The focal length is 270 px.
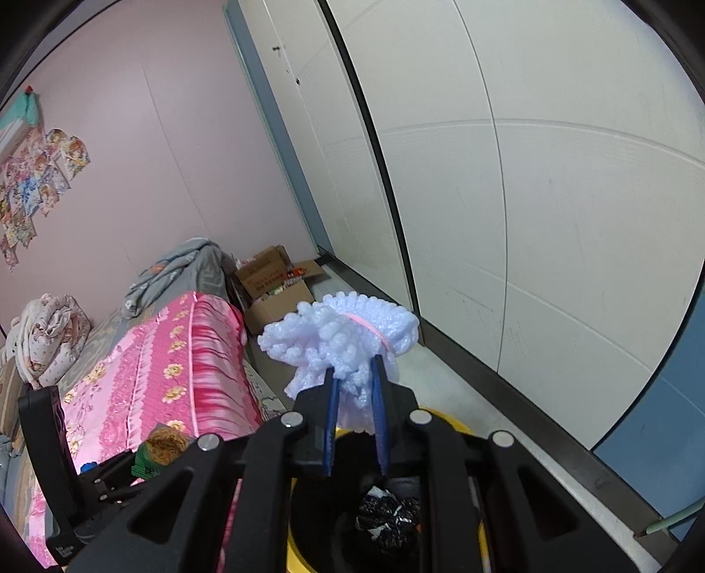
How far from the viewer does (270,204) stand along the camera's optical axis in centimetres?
163.8

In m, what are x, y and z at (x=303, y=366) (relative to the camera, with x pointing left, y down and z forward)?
(0.024, 0.032, 0.126)

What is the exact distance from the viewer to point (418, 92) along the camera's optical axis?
1.321ft

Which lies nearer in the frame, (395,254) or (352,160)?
(352,160)

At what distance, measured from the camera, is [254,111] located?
1.31m

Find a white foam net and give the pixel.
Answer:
(339, 335)

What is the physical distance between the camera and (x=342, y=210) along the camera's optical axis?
110.4 centimetres

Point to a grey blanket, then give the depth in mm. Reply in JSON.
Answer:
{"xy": [176, 268], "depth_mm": 1206}

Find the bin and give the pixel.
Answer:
[454,426]

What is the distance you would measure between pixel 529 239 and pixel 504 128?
190 millimetres

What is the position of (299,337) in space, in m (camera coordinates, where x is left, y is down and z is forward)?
(0.026, 0.018, 0.128)

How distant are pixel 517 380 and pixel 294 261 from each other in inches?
63.47

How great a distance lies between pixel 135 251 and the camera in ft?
4.36

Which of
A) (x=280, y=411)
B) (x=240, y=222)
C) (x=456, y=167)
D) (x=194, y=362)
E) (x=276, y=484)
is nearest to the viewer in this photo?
(x=276, y=484)

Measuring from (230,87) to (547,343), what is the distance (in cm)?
196.5

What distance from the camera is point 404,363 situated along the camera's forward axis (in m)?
1.06

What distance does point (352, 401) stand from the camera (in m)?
0.12

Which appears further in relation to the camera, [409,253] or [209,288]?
[209,288]

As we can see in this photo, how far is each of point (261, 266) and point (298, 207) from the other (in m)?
0.51

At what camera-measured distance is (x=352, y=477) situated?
38.7cm
